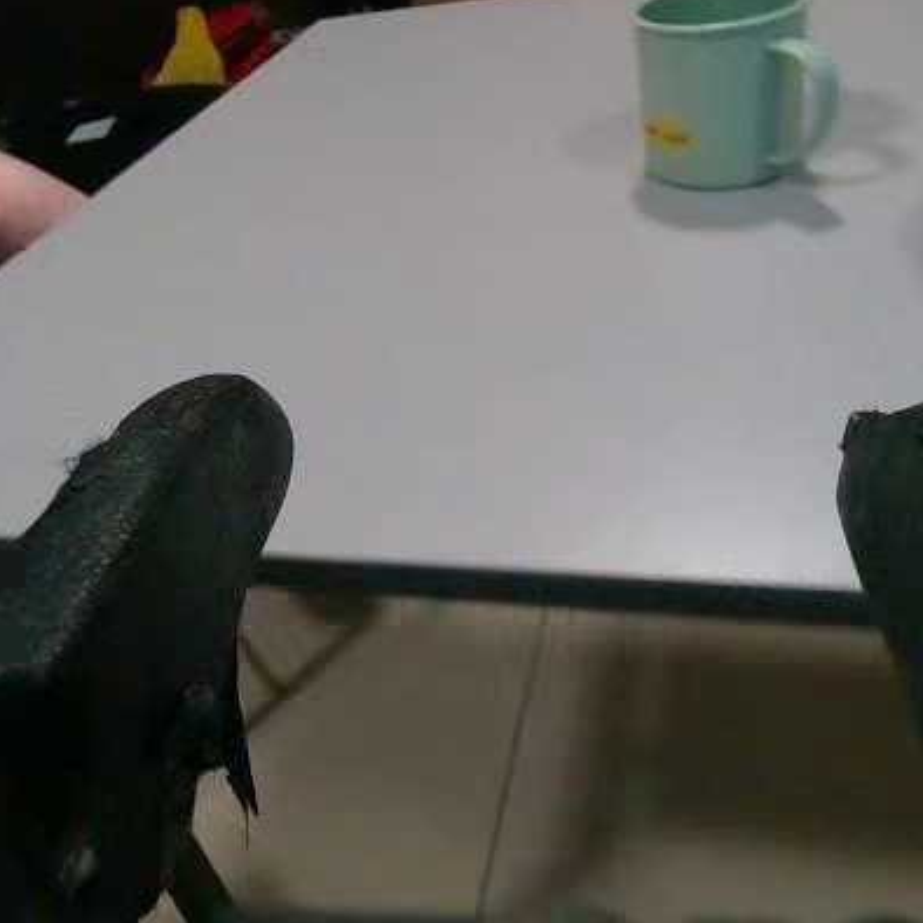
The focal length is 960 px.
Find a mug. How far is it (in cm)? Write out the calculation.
Location: (727, 80)
Edge pixels: (641, 91), (835, 76)
Apparent size = sqrt((835 - 641)^2 + (91 - 76)^2) = 195 px
Real size ≈ 8.5 cm
Depth = focal length * real size / apparent size = 960 * 8.5 / 195 = 41.8 cm
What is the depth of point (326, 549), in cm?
29.1
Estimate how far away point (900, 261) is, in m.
0.369
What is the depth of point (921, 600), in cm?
8.5
